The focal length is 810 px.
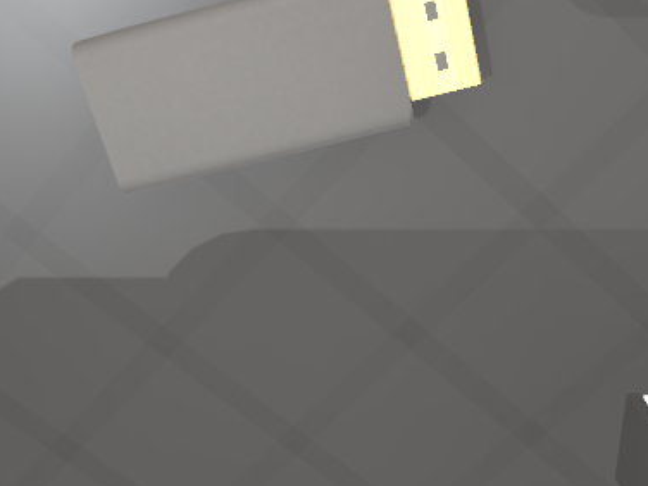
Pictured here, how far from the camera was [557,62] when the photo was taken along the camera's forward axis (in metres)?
0.104

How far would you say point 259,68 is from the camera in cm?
9.8

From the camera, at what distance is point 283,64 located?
97 millimetres

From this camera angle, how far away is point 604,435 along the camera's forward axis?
0.125m

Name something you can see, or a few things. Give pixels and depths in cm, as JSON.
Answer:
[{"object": "plug", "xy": [274, 73], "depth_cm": 9.8}]

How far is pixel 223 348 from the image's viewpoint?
0.396 feet

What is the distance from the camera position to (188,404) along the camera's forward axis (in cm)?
12.5

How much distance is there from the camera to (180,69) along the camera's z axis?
9.8 centimetres
